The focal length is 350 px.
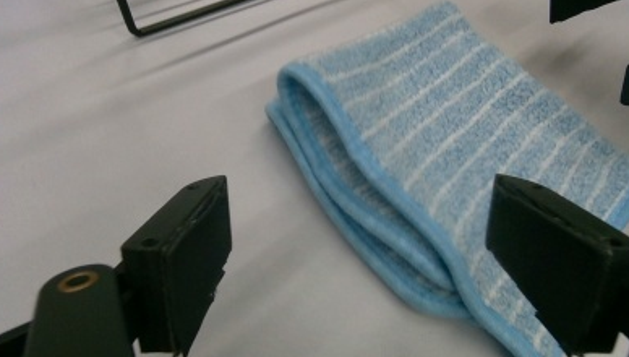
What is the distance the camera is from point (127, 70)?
18.0cm

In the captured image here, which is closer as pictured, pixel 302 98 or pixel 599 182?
pixel 302 98

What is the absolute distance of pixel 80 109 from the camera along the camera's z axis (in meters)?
0.165

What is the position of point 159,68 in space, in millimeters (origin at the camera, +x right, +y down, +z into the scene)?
(-81, -57, 184)

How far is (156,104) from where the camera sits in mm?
174

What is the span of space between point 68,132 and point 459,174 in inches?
7.32

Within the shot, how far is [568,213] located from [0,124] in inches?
8.27

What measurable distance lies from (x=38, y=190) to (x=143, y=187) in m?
0.040

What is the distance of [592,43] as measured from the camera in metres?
0.274

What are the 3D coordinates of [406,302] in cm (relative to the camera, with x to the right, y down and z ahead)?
(3.9, 5.3, 14.9)

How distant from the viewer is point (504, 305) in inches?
5.87

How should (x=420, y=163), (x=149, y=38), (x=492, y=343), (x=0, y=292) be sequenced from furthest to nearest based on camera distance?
(x=149, y=38), (x=420, y=163), (x=492, y=343), (x=0, y=292)

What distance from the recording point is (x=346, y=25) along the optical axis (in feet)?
0.749

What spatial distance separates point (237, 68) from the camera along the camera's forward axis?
0.635 ft

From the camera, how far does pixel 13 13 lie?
18.3cm

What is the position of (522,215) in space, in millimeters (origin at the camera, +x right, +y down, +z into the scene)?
(50, 9, 83)

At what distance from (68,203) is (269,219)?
8.2 cm

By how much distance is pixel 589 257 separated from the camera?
0.066 metres

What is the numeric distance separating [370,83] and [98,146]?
5.15 inches

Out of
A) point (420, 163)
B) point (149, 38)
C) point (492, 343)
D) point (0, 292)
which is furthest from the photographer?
point (149, 38)

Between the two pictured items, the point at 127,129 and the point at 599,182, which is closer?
the point at 127,129

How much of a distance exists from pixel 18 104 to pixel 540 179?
0.265 m
